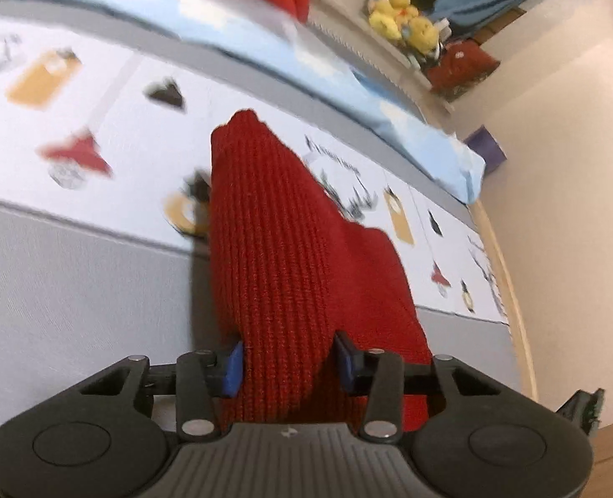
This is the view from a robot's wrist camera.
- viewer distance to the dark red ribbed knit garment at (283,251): 15.2 centimeters
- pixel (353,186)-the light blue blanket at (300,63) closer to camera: Pixel (353,186)
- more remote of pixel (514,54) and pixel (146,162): Pixel (514,54)
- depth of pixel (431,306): 51.5 centimeters
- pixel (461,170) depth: 96.4 centimeters
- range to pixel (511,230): 119.2 centimeters
